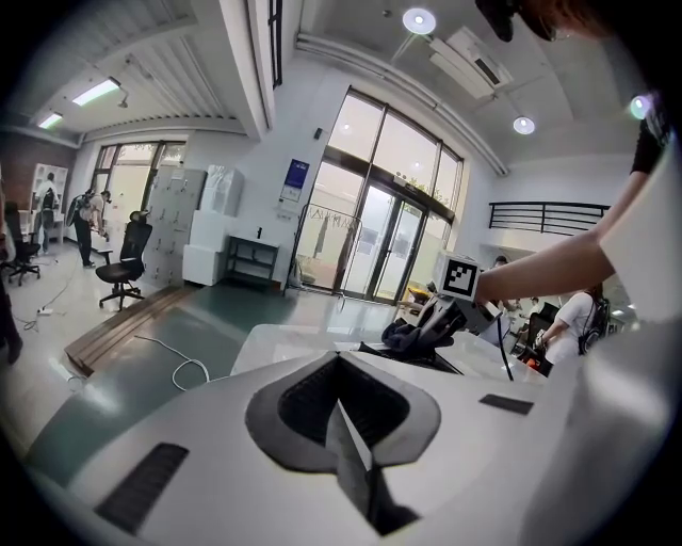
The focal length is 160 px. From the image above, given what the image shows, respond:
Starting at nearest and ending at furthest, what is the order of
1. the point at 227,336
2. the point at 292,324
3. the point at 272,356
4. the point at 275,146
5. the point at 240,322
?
the point at 272,356, the point at 227,336, the point at 240,322, the point at 292,324, the point at 275,146

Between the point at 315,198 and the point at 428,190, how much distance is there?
2540 millimetres

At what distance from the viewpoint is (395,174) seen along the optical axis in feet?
9.223

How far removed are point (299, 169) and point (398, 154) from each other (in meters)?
2.069

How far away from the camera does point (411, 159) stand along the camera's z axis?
2817mm

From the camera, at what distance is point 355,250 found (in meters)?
3.006

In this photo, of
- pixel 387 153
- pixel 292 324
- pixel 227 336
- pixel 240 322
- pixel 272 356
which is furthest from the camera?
pixel 387 153

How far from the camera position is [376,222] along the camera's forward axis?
9.844 feet

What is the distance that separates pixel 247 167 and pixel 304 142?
97.3 centimetres

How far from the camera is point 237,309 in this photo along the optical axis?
1603mm

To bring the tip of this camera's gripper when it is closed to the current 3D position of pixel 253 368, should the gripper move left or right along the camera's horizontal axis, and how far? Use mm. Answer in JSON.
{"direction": "left", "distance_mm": 158}

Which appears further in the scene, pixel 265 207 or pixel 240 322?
pixel 265 207

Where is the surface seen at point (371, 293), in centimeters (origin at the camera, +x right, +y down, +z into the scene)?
(73.7, 40.4, 331.6)

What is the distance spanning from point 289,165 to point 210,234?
60.02 inches

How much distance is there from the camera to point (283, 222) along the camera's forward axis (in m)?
2.349

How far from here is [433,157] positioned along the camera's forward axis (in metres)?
2.919

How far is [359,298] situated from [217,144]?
12.385ft

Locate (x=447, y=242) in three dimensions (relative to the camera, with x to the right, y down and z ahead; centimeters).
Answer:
(270.1, -78.2, 343.6)

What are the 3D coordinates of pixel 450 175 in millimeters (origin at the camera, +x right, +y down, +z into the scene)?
(2839, -2476, 3140)

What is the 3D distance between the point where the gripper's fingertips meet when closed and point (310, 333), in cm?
33.5

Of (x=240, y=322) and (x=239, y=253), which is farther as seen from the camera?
(x=239, y=253)

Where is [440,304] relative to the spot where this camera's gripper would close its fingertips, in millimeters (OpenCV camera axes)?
(181, 1, 150)

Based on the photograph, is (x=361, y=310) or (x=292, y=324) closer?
(x=292, y=324)

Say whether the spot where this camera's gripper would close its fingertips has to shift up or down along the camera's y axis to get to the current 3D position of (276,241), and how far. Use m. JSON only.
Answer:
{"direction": "up", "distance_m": 0.568}

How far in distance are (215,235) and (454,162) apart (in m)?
5.351

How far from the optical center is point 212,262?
5.883 feet

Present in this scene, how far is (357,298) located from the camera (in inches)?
128.73
